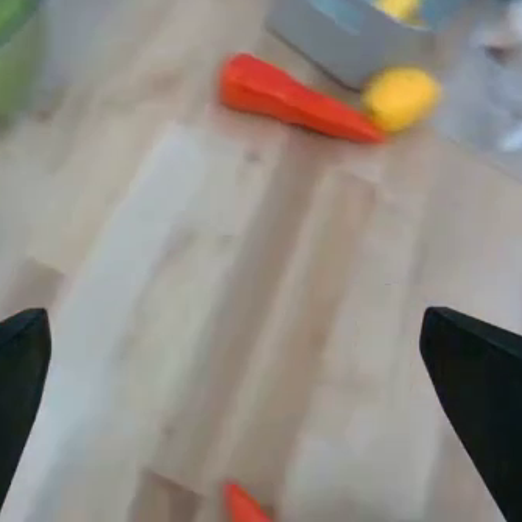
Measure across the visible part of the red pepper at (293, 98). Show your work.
Actual size ≈ 13.2 cm
Edge pixels: (220, 74), (375, 126)
Size in pixels = √((375 − 220)² + (126 − 74)²) = 163 px
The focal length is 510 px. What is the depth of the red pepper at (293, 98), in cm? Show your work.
Depth = focal length × actual size ÷ size in pixels = 510 × 13.2 ÷ 163 = 41.3 cm
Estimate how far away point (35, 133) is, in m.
0.37
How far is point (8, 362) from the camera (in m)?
0.09
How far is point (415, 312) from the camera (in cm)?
36.5
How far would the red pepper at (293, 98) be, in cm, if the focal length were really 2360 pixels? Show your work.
Depth = focal length × actual size ÷ size in pixels = 2360 × 13.2 ÷ 163 = 191.1 cm
